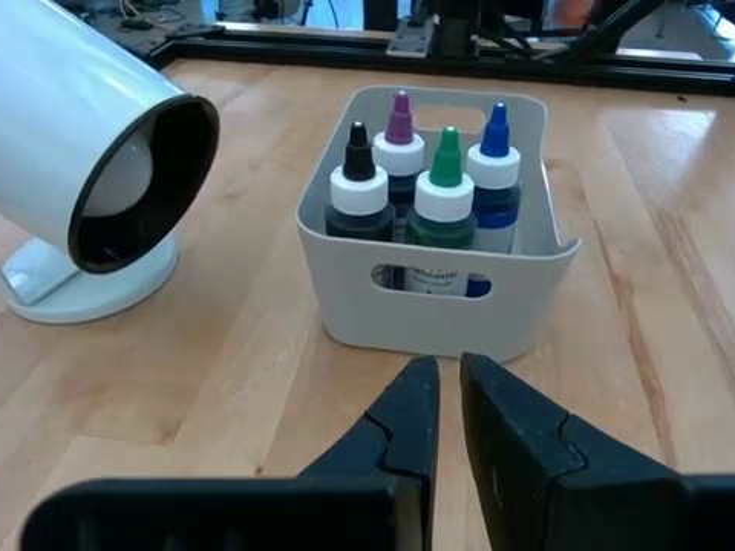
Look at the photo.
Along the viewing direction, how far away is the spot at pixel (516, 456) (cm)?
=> 7.0
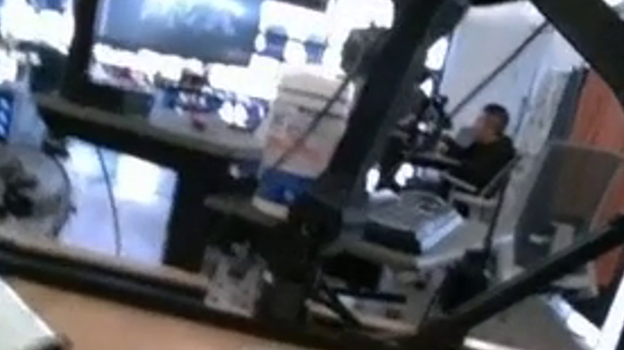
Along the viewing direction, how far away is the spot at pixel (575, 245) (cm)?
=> 74.2
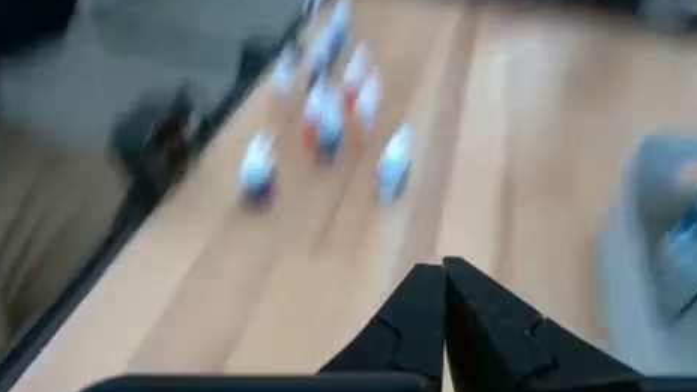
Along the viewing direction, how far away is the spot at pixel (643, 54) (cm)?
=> 52.9
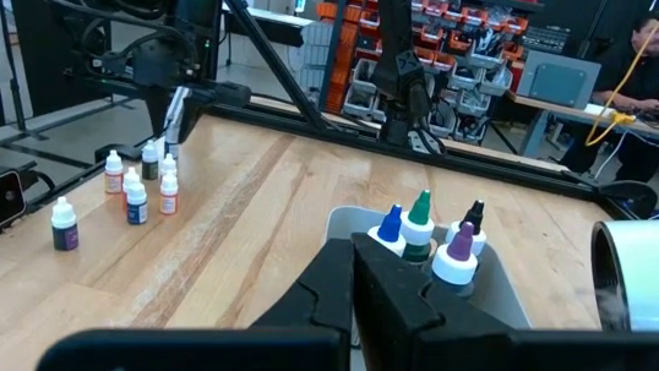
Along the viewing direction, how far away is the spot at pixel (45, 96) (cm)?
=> 238.8
